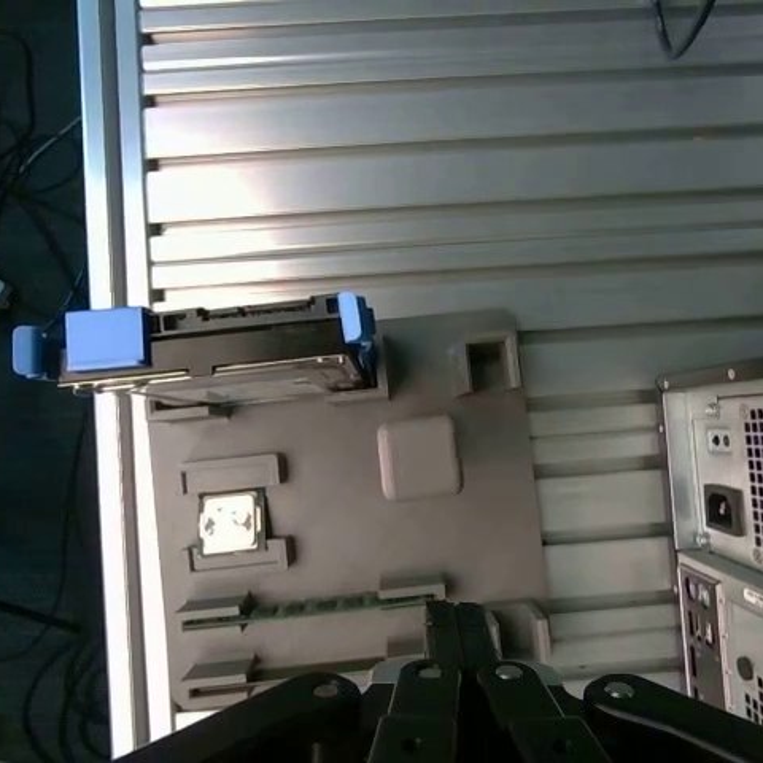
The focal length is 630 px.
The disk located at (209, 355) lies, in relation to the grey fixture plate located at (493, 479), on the left side of it in the image.
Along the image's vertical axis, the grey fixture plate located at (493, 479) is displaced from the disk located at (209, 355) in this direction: down.
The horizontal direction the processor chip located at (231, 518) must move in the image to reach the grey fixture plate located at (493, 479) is right.
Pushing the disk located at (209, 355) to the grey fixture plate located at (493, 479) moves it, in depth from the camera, farther
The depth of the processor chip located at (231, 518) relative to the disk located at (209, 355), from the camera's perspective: farther.
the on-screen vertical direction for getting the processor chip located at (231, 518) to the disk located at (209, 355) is up
